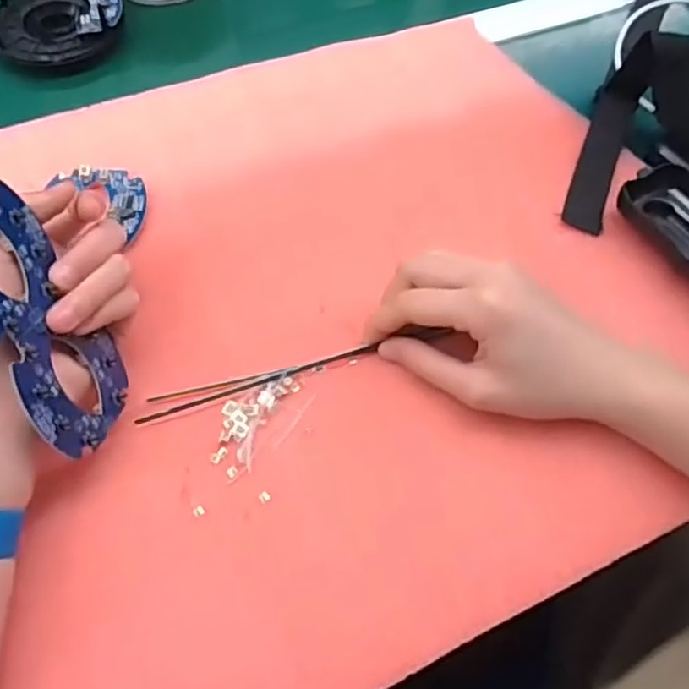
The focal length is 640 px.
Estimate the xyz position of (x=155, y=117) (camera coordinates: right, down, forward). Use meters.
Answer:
(-0.132, -0.158, 0.425)

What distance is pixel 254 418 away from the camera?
1.114 feet

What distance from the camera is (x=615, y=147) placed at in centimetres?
43.6

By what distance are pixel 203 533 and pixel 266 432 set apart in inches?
2.20

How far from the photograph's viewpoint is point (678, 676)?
21.02 inches

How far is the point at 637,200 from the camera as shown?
0.419m

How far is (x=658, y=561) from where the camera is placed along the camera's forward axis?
0.564m

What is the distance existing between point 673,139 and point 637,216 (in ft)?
0.258

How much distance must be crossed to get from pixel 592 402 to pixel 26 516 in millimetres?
274

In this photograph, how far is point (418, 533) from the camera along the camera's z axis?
1.060 ft

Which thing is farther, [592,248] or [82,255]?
[592,248]

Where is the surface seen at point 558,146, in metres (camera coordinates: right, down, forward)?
(0.148, -0.139, 0.439)

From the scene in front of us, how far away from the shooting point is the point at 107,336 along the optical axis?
32.1 cm

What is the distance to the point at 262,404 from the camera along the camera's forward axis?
0.342 metres

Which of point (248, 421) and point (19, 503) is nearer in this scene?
point (19, 503)

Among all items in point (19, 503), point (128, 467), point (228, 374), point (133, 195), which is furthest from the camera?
point (133, 195)

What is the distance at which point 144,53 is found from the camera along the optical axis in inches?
20.58

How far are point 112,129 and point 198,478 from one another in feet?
0.798

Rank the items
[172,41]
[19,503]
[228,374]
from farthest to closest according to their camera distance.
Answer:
[172,41], [228,374], [19,503]

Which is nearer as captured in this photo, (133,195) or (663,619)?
(133,195)

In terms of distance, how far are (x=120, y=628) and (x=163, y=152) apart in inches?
10.87

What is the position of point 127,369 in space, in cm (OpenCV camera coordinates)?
(-11.5, 1.2, 34.0)

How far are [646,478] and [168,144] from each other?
1.119 feet
